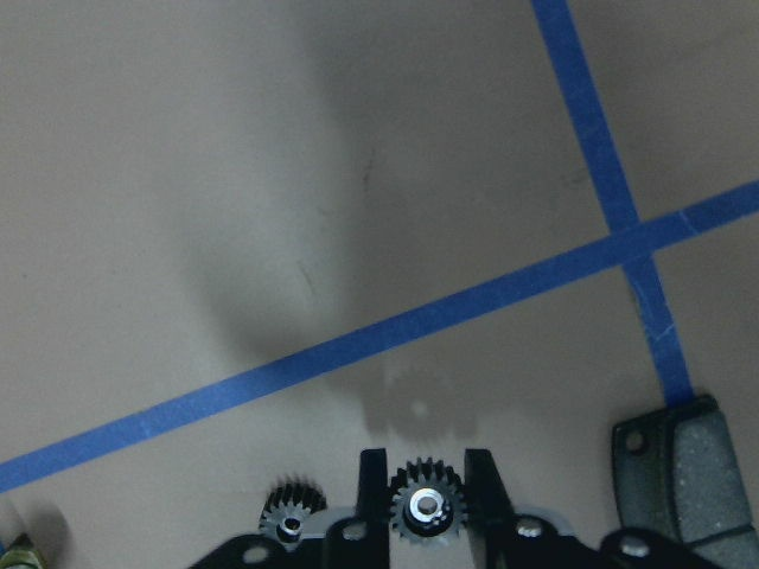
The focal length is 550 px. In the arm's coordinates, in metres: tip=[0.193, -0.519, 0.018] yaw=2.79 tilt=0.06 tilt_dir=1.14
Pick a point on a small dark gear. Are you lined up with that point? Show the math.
Small dark gear: pixel (428, 509)
Where the gripper would land: (425, 483)
Gap right in the picture ≈ 0.000 m
Gap up in the picture ≈ 0.004 m
Picture right, in the arm's axes = (cos(yaw), sin(yaw)) = (cos(2.79), sin(2.79)) = (-0.939, 0.344)
Picture up, in the arm's axes = (-sin(yaw), cos(yaw)) = (-0.344, -0.939)
Move = gap right * picture right + gap up * picture up = 0.000 * (-0.939, 0.344) + 0.004 * (-0.344, -0.939) = (-0.001, -0.004) m
Target = tip + move = (0.193, -0.519) + (-0.001, -0.004) = (0.192, -0.523) m
Length of the move = sqrt((-0.001)^2 + (-0.004)^2) = 0.004 m
Lined up (within 0.02 m)? 0.004 < 0.02, so yes
